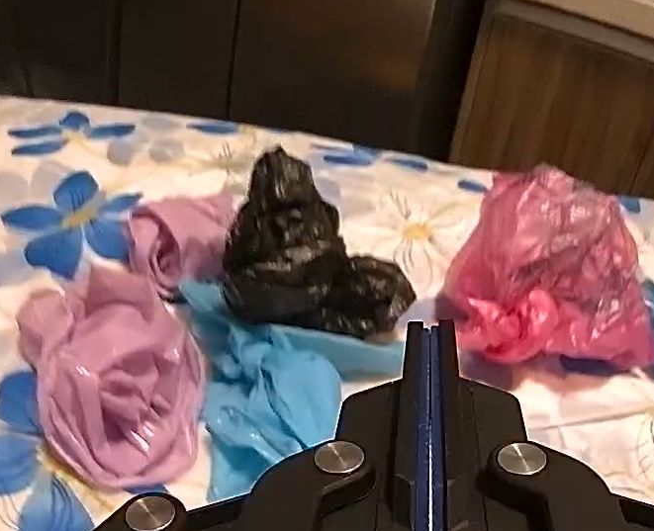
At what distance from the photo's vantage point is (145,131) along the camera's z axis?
0.472m

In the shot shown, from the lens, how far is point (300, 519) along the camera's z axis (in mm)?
74

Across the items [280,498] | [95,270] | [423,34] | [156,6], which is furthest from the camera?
[156,6]

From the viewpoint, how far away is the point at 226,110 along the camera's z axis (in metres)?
1.093

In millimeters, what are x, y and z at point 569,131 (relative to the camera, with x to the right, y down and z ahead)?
(388, -214, 898)

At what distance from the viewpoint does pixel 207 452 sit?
8.96 inches

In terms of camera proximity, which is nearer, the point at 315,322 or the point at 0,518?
the point at 0,518

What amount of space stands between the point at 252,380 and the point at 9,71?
114.5cm

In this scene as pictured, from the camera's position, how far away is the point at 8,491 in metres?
0.189

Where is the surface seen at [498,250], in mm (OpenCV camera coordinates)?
(82, -7, 281)

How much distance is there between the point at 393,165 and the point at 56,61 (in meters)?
1.028

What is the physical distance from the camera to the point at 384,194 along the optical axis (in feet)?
1.406

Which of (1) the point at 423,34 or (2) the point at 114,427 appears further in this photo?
(1) the point at 423,34

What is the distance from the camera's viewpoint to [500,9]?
87.0cm

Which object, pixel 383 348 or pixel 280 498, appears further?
pixel 383 348

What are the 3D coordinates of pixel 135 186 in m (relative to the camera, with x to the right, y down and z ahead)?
(-0.130, -0.050, 0.389)

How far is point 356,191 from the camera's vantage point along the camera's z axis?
1.400 ft

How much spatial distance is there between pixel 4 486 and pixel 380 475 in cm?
17.2

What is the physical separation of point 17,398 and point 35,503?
0.052 m

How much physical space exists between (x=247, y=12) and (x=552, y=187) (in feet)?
2.727

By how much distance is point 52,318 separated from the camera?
229 mm

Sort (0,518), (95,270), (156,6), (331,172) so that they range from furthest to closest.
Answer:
(156,6) → (331,172) → (95,270) → (0,518)

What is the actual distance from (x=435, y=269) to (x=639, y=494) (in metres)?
0.178
